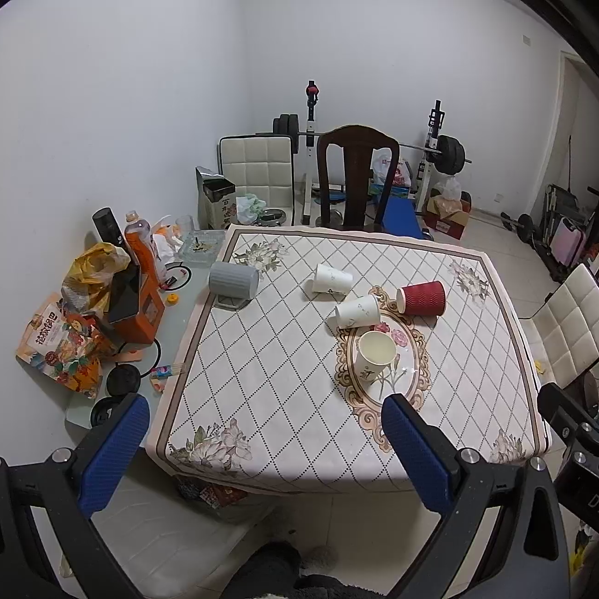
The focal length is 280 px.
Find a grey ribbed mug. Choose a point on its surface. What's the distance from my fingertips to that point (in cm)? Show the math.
Where the fingertips would meet: pixel (262, 386), depth ≈ 13.1 cm
Grey ribbed mug: pixel (229, 279), depth ≈ 64.5 cm
Forward = object depth - fingertip depth = 64.5 - 13.1 = 51.4 cm
Right of the fingertips ≈ -7.7 cm
Down from the fingertips ≈ -11.0 cm
Straight-line distance = √(forward² + right² + down²) = √(51.4² + (-7.7)² + (-11.0)²) = 53.1 cm
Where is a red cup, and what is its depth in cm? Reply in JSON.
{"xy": [426, 298], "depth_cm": 57.5}
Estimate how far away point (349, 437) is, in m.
0.47
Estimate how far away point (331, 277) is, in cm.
64.3
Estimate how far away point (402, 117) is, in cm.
173.0
